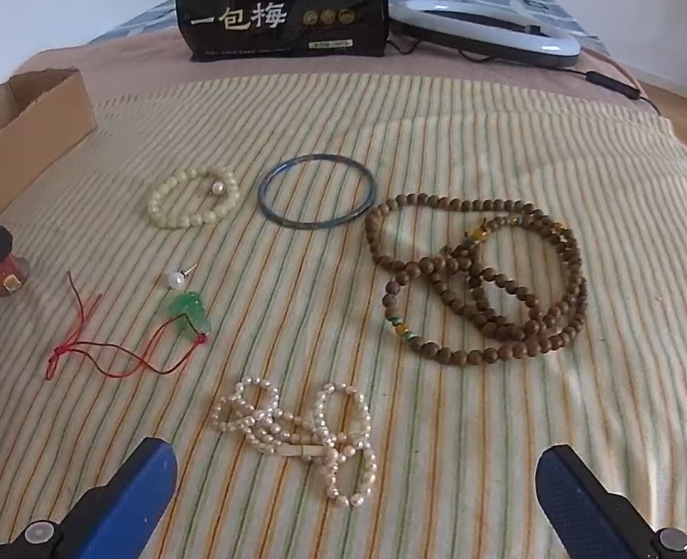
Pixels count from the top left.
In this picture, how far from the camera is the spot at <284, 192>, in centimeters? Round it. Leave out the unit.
26

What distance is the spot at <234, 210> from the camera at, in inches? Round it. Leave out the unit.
10

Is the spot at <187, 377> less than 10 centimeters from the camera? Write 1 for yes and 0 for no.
0

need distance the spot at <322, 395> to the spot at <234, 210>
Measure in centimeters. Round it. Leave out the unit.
13

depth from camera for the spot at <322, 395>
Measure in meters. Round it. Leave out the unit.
0.17

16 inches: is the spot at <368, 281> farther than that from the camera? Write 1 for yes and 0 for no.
0

